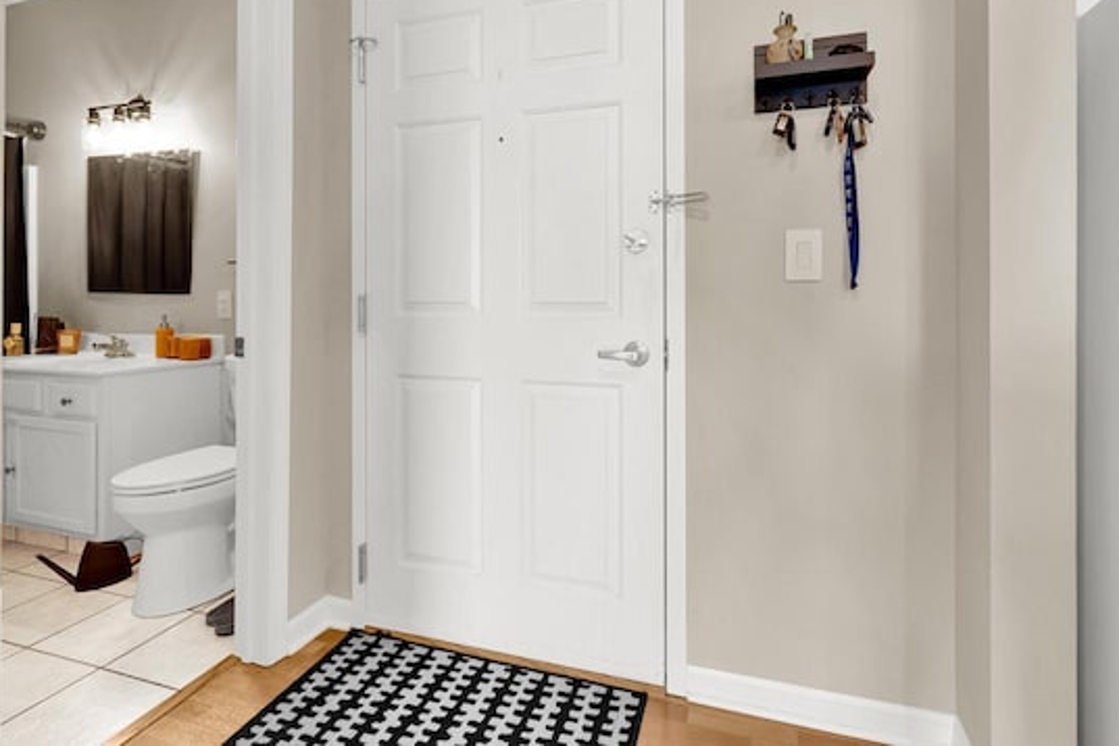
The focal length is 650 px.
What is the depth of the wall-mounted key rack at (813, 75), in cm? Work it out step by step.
Edges: (752, 80), (874, 65)
True span: about 30.2 cm
Span in pixels = sqrt((874 - 752)^2 + (80 - 65)^2) = 123 px
Depth = focal length * true span / span in pixels = 650 * 30.2 / 123 = 159.6 cm
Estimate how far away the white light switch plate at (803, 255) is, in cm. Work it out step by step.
Edges: (803, 228), (803, 282)
True span: about 13.6 cm
Span in pixels = 282 - 228 = 54 px
Depth = focal length * true span / span in pixels = 650 * 13.6 / 54 = 163.7 cm
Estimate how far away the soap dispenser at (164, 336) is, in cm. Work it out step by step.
Edges: (165, 314), (162, 358)
True span: about 19.9 cm
Span in pixels = sqrt((165 - 162)^2 + (358 - 314)^2) = 44 px
Depth = focal length * true span / span in pixels = 650 * 19.9 / 44 = 294.0 cm
